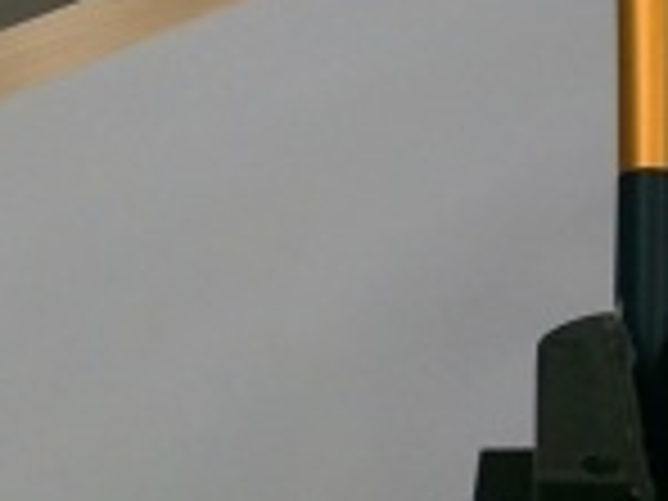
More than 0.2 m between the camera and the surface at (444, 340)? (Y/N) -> Y
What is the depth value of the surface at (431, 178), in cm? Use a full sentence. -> The estimated depth of the surface at (431, 178) from the camera is 34.9 cm.
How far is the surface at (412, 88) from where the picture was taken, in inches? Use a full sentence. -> The surface at (412, 88) is at a depth of 15.6 in.
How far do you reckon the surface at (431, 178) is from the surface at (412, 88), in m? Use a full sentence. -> distance from the surface at (431, 178) to the surface at (412, 88) is roughly 0.061 m
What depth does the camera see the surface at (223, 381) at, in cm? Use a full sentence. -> The camera sees the surface at (223, 381) at a depth of 28.7 cm.
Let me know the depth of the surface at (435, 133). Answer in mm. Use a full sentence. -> From where the picture was taken, the surface at (435, 133) is about 370 mm away.
